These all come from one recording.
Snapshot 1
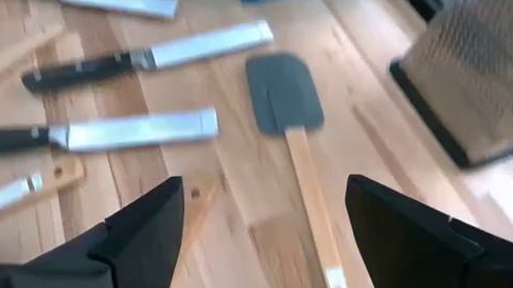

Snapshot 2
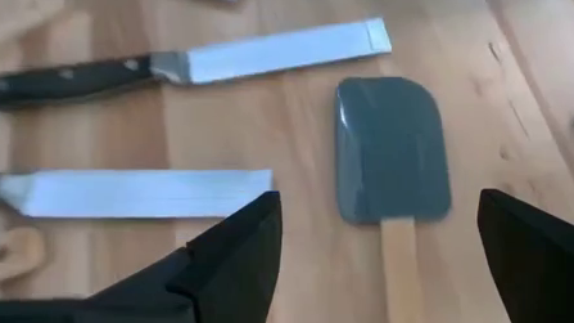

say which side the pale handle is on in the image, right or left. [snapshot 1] Left
